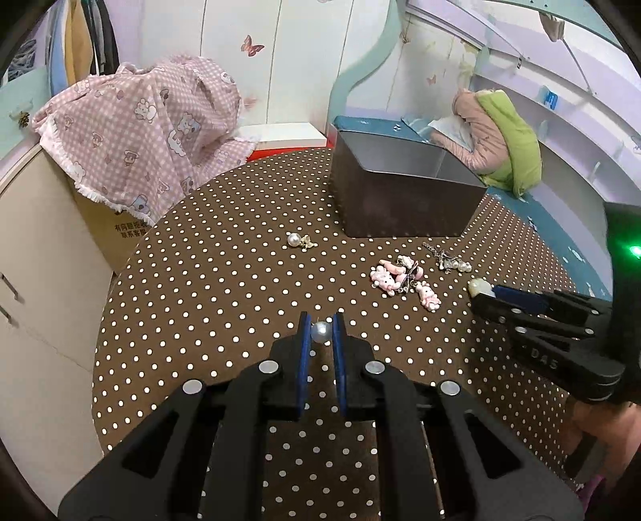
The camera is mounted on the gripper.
less depth (point [309, 200] vs the pearl earring near [321, 332]): the pearl earring near [321, 332]
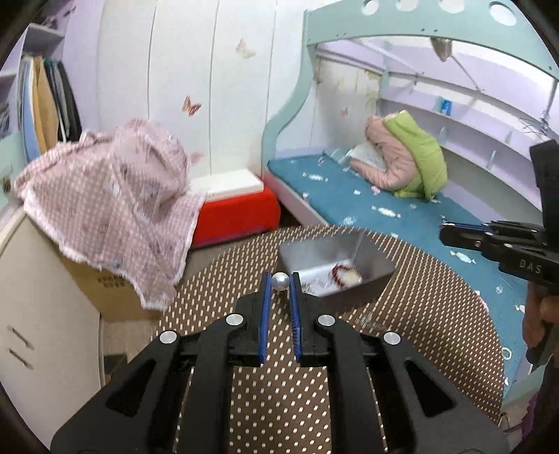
less depth (point [358, 125] vs the pink checked cloth near [115, 202]): the pink checked cloth near [115, 202]
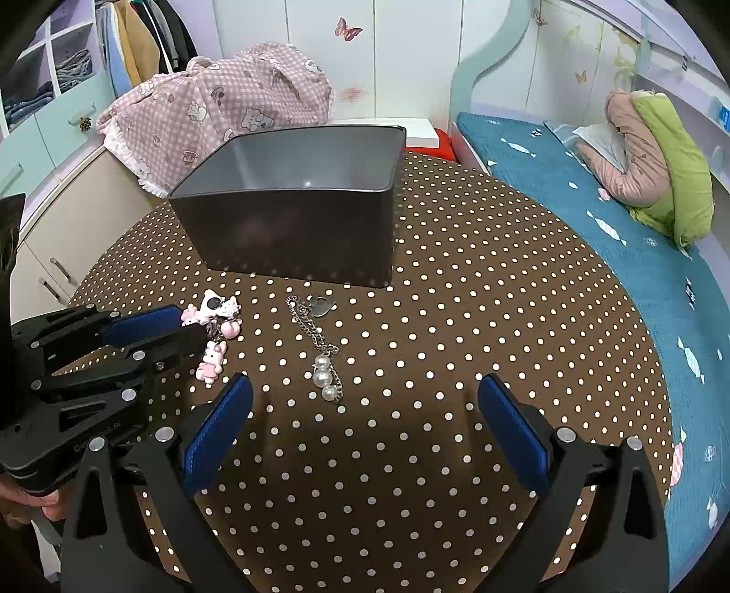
less depth (point [393, 183] vs the charms near [215, 329]): point [393, 183]
